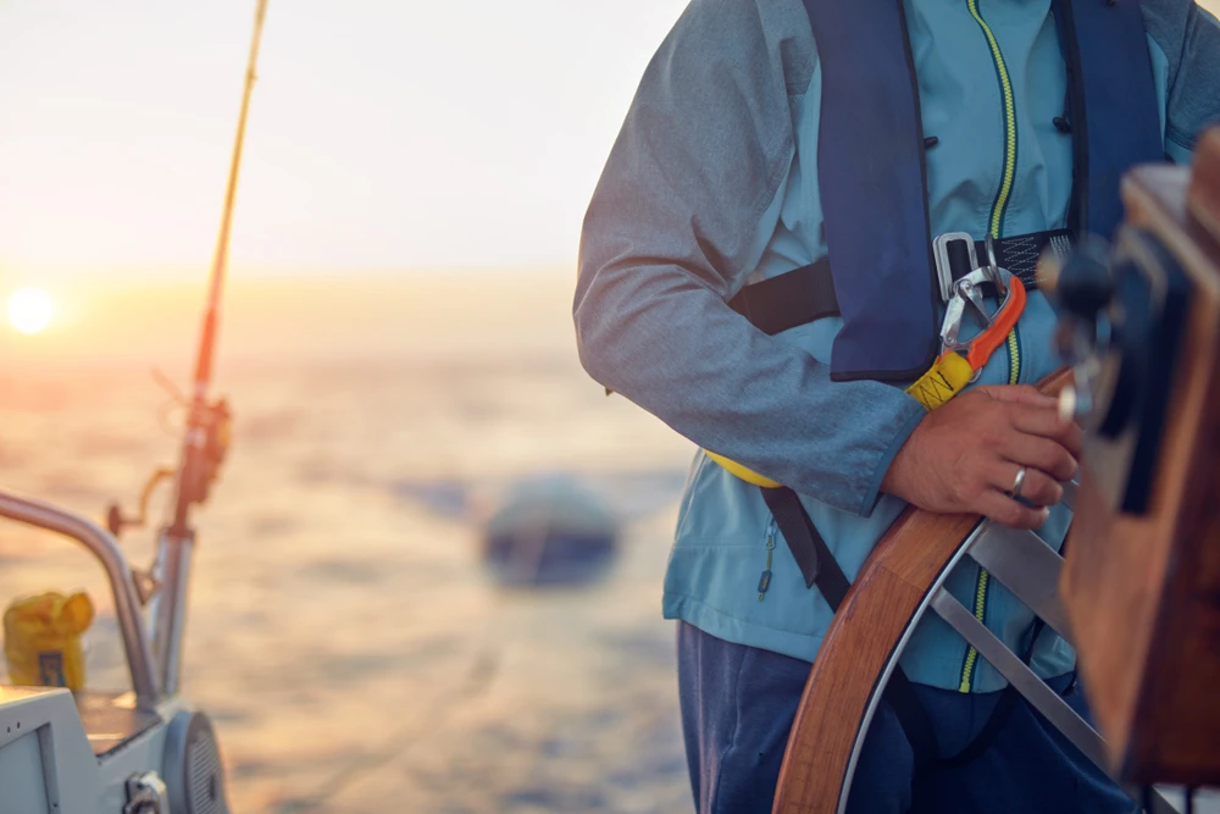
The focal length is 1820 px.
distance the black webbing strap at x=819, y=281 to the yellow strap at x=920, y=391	0.11 m
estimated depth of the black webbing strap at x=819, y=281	1.30 m
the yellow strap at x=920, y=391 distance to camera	1.25 m
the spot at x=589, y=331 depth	1.31 m
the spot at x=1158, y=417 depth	0.80 m
